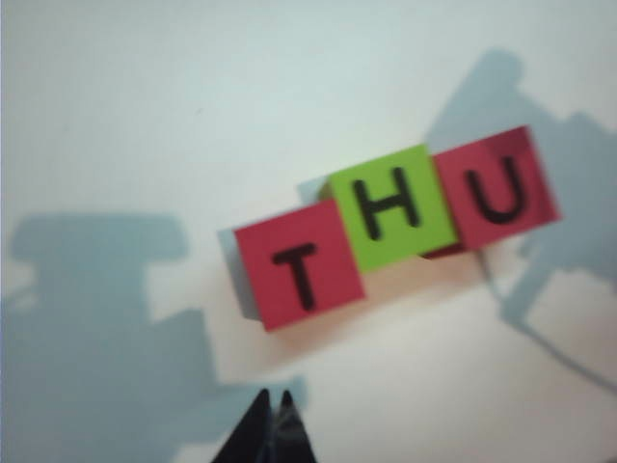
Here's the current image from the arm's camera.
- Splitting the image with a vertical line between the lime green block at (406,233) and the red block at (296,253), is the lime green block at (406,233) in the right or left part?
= right
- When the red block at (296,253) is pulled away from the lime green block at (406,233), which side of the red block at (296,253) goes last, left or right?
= right
